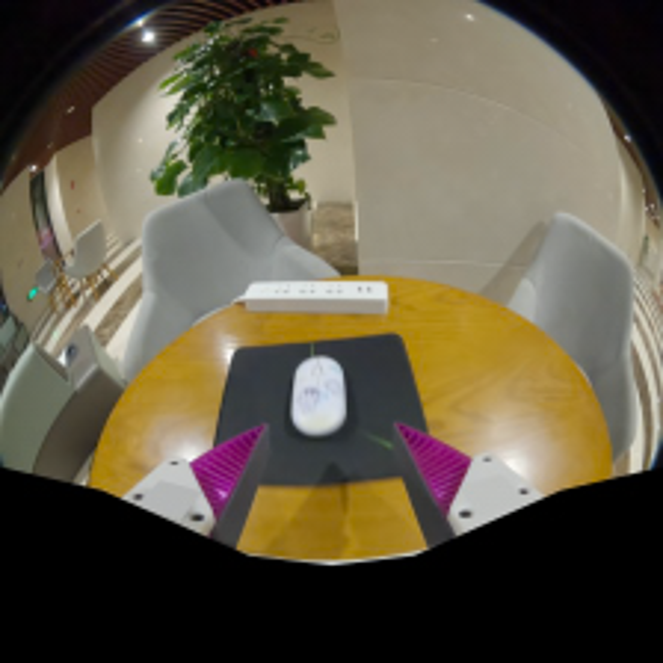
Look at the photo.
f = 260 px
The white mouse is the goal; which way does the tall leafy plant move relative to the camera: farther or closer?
closer

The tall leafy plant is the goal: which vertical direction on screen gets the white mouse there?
up

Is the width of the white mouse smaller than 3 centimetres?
no

